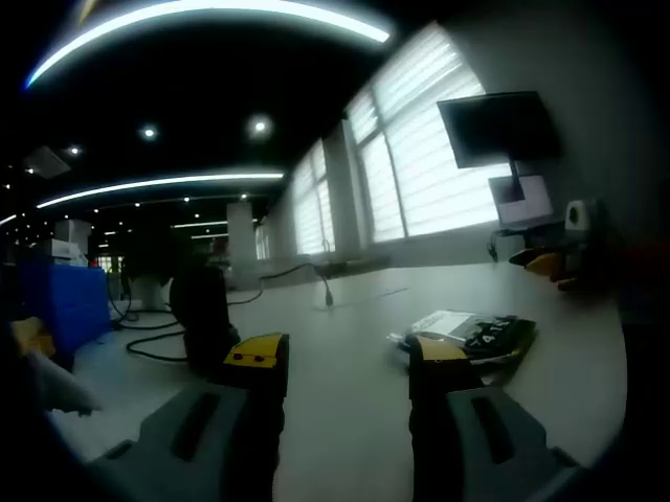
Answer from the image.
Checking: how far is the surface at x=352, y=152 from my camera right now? 254.5 centimetres
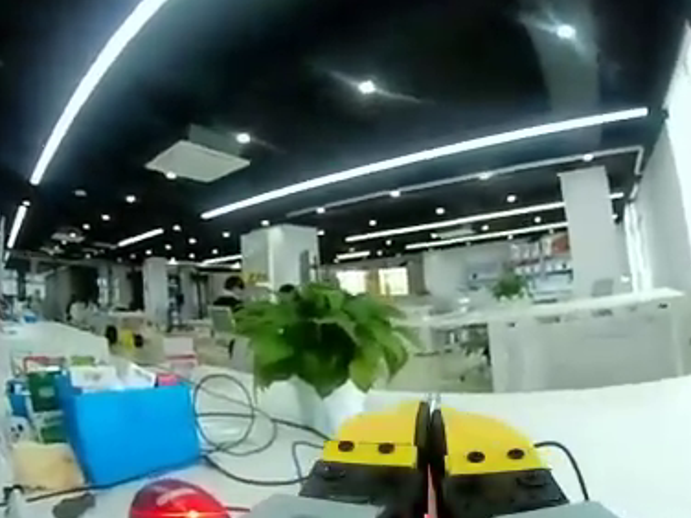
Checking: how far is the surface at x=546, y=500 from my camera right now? 6.5 centimetres
